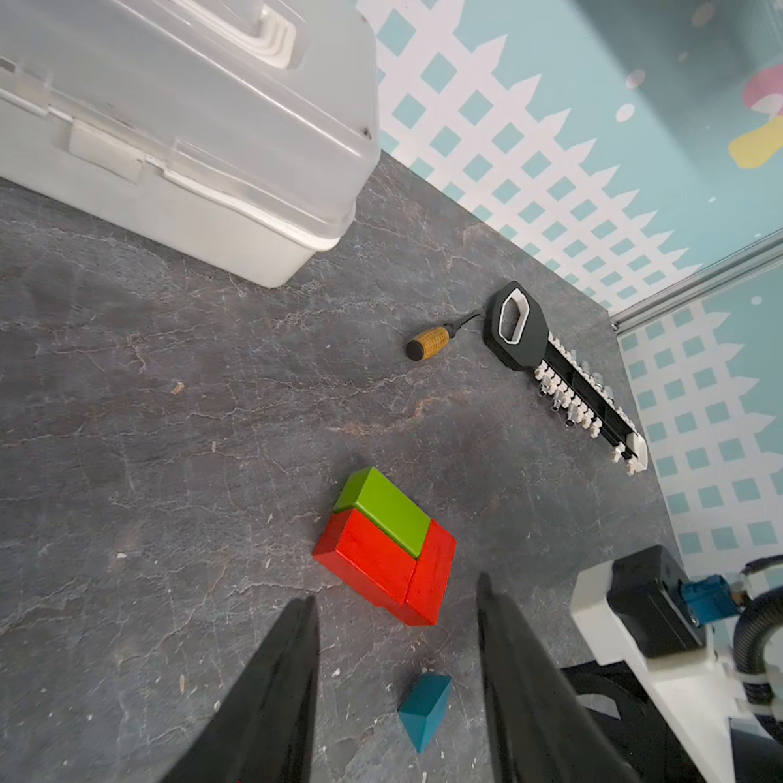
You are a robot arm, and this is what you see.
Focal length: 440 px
A ruler laid along the red bar seen at (358, 552) would read about 6 cm.
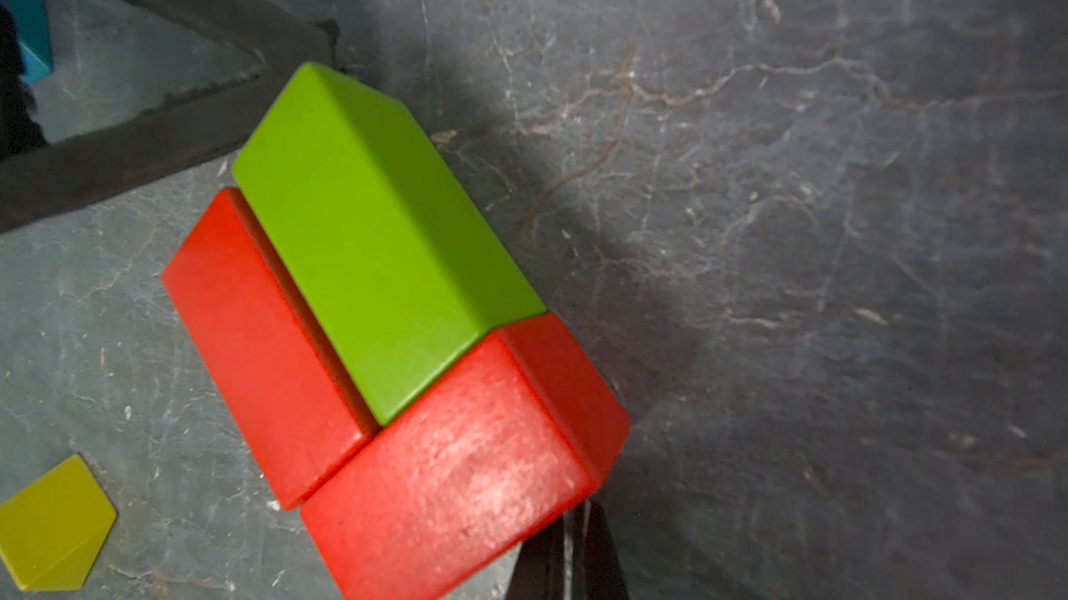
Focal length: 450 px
A ruler laid along the red block seen at (504, 446) would read about 6 cm.
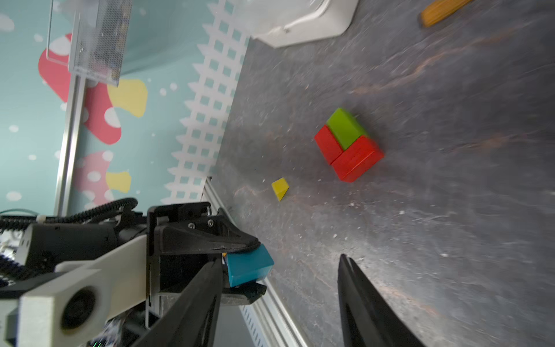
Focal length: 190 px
A ruler laid along the blue block seen at (249, 266) would read about 3 cm.
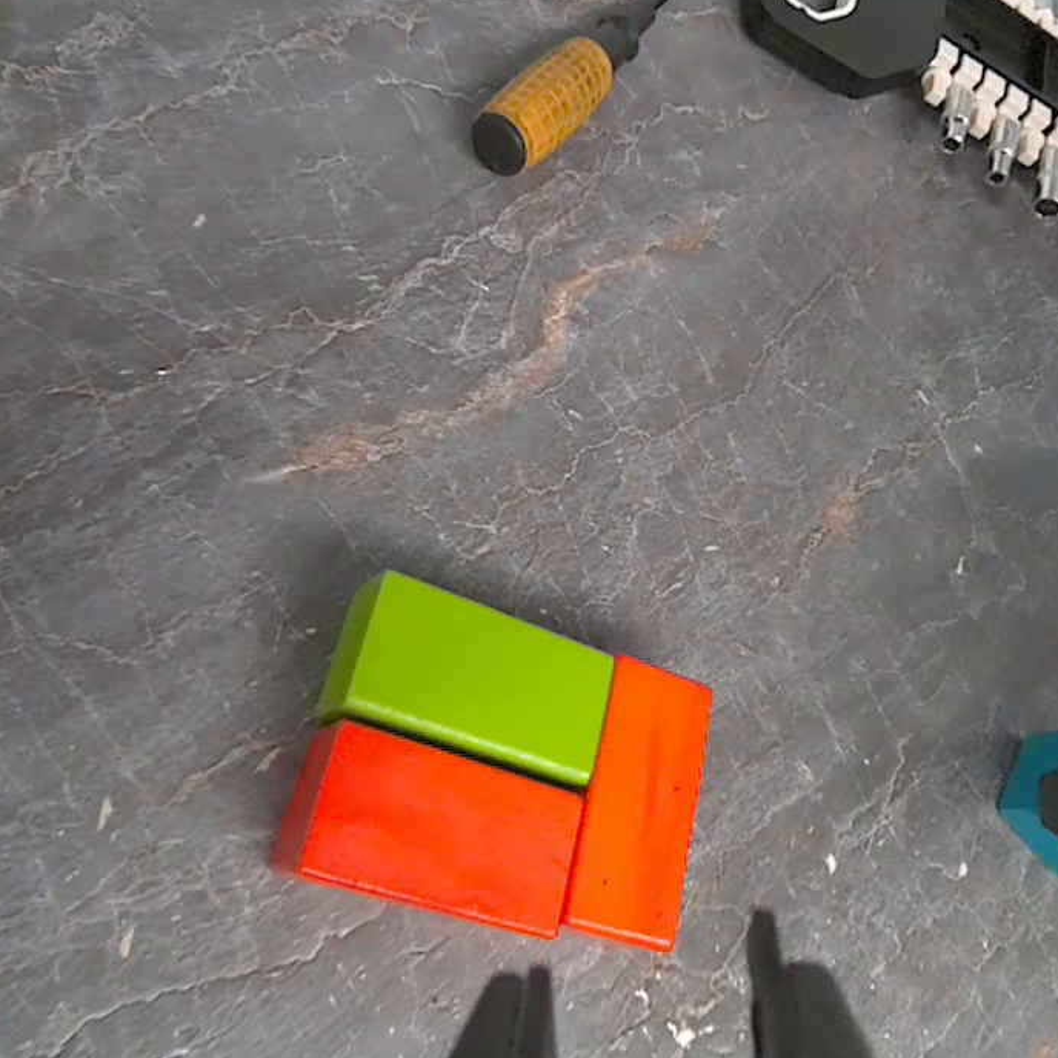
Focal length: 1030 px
A ruler laid along the green bar seen at (446, 672) would read about 6 cm.
